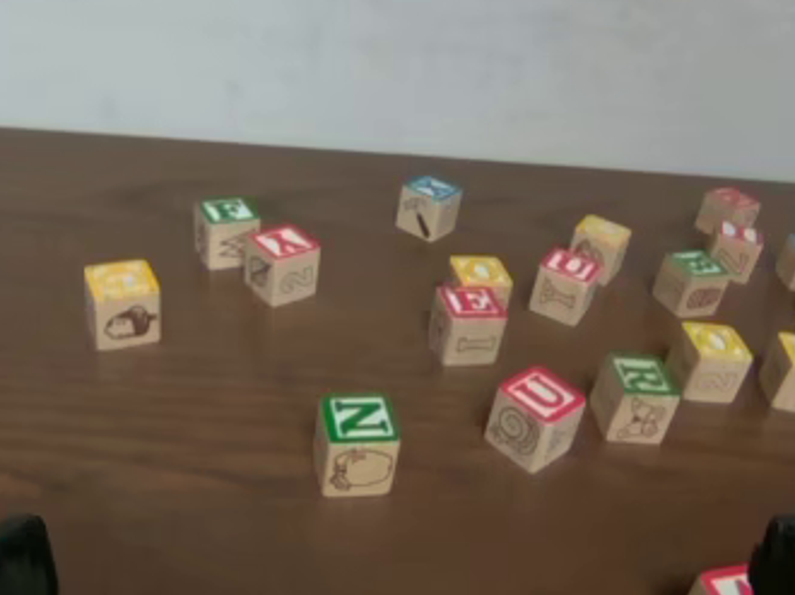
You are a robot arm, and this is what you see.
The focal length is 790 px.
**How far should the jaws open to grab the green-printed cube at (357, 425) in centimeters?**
3.2

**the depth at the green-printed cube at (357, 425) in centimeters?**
31.1

